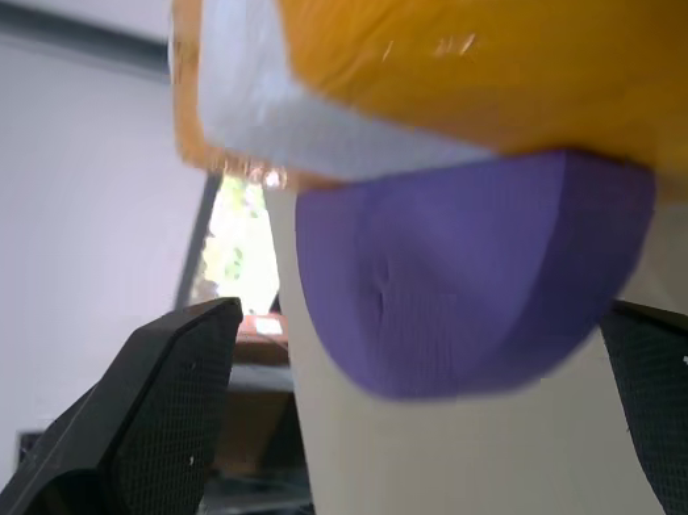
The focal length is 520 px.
Query: The surface at (208, 363) vs the surface at (437, 11), which is nearer the lens? Answer in a sentence.
Result: Of the two, the surface at (208, 363) and the surface at (437, 11), the one nearest the camera is the surface at (437, 11).
Query: Checking: how far is the surface at (672, 323) from my camera right now? Answer in a sentence.
Result: Looking through the camera, the surface at (672, 323) is about 0.078 meters away.
Query: I'd like the distance from the camera to the surface at (124, 361). Answer in a sentence.
Result: In this image, the depth of the surface at (124, 361) is roughly 0.072 meters.
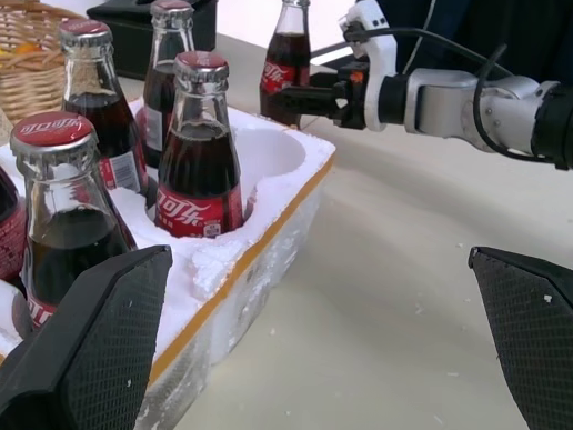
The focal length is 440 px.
Query: The surface at (114, 416) vs the surface at (363, 308), which is nearer the lens? Answer in a sentence.
Result: Of the two, the surface at (114, 416) and the surface at (363, 308), the one nearest the camera is the surface at (114, 416).
Query: Checking: how far is the surface at (213, 383) from my camera right now? Answer in a sentence.
Result: Looking through the camera, the surface at (213, 383) is about 0.288 meters away.
Query: I'd like the distance from the camera to the surface at (544, 357). Answer in a sentence.
Result: In this image, the depth of the surface at (544, 357) is roughly 0.075 meters.
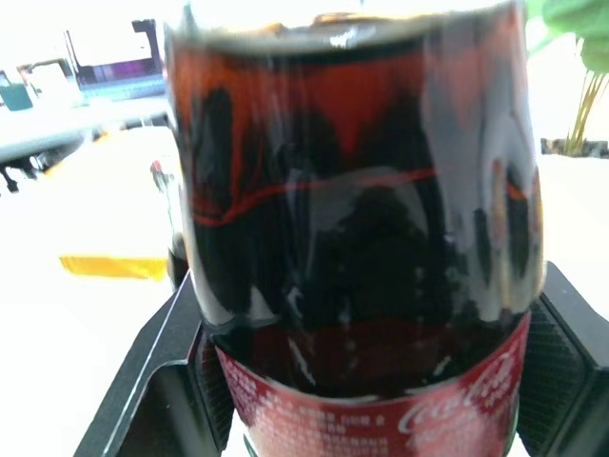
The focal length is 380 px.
Query: The surface at (561, 436) vs the surface at (124, 264), which is nearer the lens? Answer in a sentence.
Result: Of the two, the surface at (561, 436) and the surface at (124, 264), the one nearest the camera is the surface at (561, 436).
Query: Checking: how far is the surface at (181, 341) from my camera right now? Answer in a sentence.
Result: Looking through the camera, the surface at (181, 341) is about 0.062 meters away.
Query: I'd like the distance from the camera to the surface at (553, 418). Answer in a sentence.
Result: In this image, the depth of the surface at (553, 418) is roughly 0.061 meters.
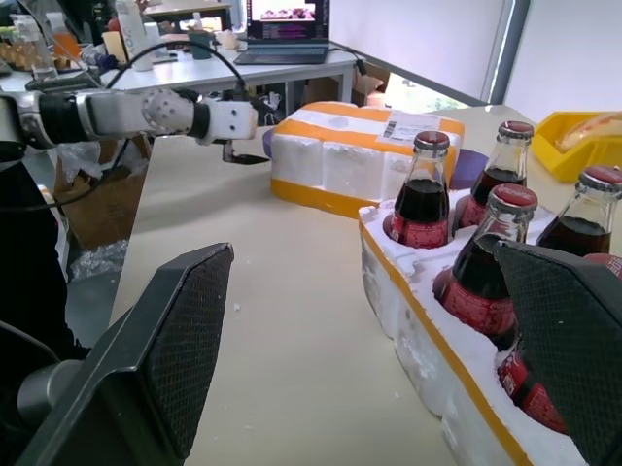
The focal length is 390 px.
Query: The surface at (596, 329) vs the surface at (124, 93), which is nearer the lens? Answer in a sentence.
Result: Of the two, the surface at (596, 329) and the surface at (124, 93), the one nearest the camera is the surface at (596, 329).
Query: Checking: how far is the surface at (471, 346) from my camera right now? Answer in a sentence.
Result: Looking through the camera, the surface at (471, 346) is about 0.240 meters away.
Query: I'd like the distance from the camera to the surface at (395, 318). Answer in a sentence.
Result: In this image, the depth of the surface at (395, 318) is roughly 0.335 meters.
